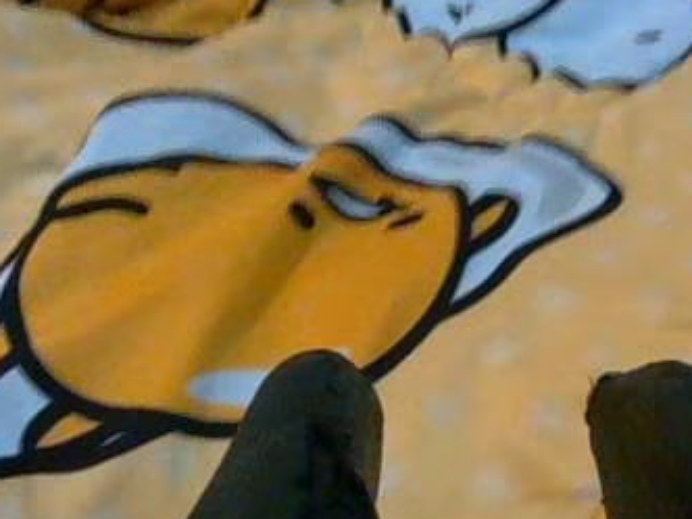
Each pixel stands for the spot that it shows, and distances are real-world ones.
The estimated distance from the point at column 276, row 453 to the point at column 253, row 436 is 0.6 centimeters.
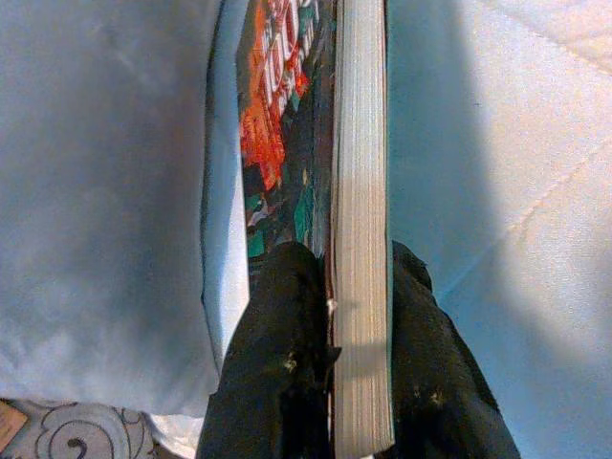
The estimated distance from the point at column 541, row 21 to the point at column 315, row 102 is 7.7 centimeters.
